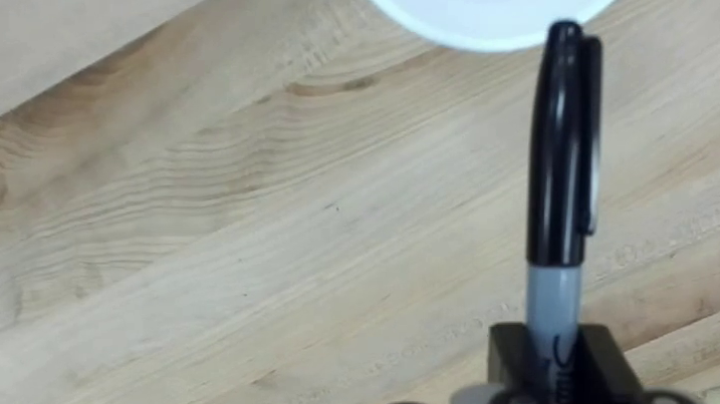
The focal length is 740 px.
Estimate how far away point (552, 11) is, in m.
0.200
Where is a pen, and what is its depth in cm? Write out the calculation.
Position in the image: (569, 82)
Opposite edges: (528, 220), (596, 222)
Span in the image = √((596 - 528)² + (222 - 220)²) = 68 px
Real span ≈ 1.4 cm
Depth = focal length · real span / span in the image = 740 · 1.4 / 68 = 15.2 cm
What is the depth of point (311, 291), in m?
0.358
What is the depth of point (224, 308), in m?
0.358
